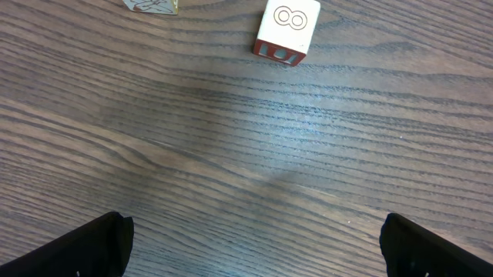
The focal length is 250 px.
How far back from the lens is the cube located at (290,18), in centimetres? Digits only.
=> 14.2
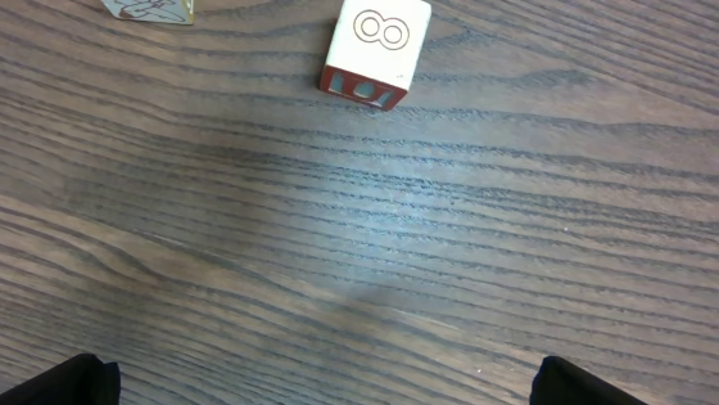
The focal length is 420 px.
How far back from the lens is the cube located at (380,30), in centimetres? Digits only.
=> 14.2
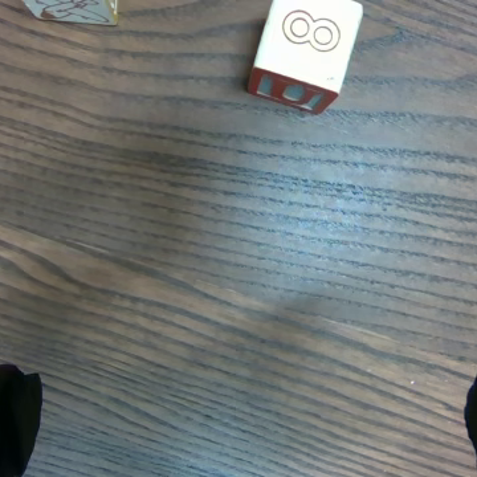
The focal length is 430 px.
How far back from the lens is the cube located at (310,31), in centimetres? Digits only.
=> 14.2
